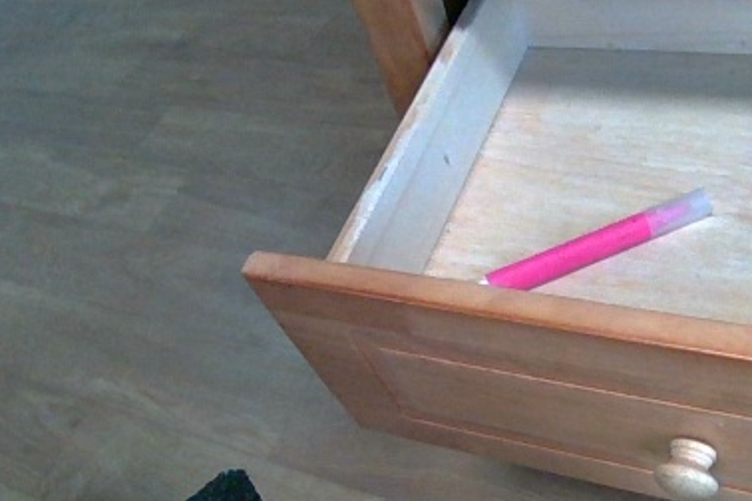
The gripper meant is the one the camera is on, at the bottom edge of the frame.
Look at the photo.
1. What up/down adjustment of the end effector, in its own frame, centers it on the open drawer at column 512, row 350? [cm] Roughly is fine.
Down: 9cm
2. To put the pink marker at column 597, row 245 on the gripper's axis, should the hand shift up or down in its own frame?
Down
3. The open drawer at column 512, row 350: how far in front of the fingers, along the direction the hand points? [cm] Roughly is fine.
~18cm
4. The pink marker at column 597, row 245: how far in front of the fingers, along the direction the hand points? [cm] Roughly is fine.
~31cm
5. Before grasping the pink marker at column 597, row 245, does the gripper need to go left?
No
